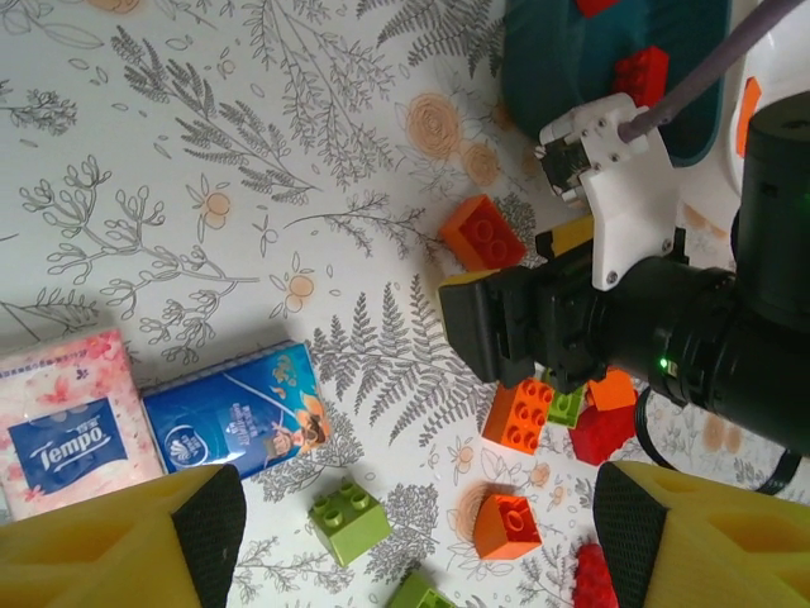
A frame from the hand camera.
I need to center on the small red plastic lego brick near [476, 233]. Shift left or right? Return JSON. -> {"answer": "right"}
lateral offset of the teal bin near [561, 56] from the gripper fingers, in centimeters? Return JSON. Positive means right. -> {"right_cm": 7.9}
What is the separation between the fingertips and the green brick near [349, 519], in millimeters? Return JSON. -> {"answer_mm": 175}
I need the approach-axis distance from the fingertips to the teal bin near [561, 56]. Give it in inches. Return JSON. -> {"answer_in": 8.9}
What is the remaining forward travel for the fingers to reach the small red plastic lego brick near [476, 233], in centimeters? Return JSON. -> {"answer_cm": 21.4}
